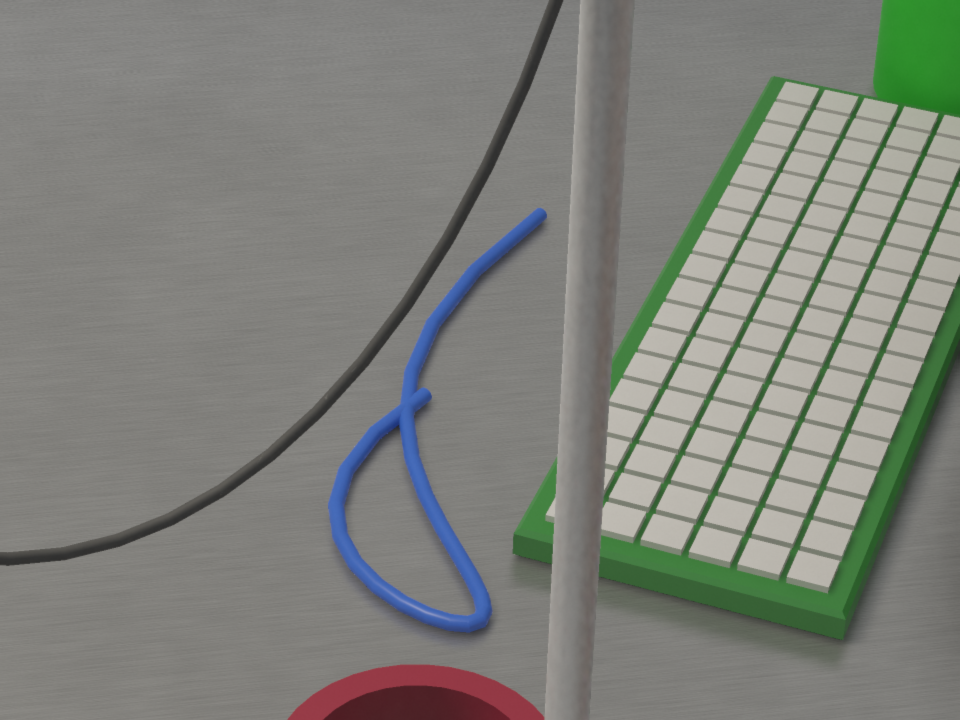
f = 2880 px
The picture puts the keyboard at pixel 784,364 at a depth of 1.174m.
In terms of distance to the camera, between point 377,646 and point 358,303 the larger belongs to point 358,303.
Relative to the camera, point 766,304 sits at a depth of 1.207m.
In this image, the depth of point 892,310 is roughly 1.206m.
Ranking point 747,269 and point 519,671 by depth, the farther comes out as point 747,269.
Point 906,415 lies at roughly 1.154m from the camera.
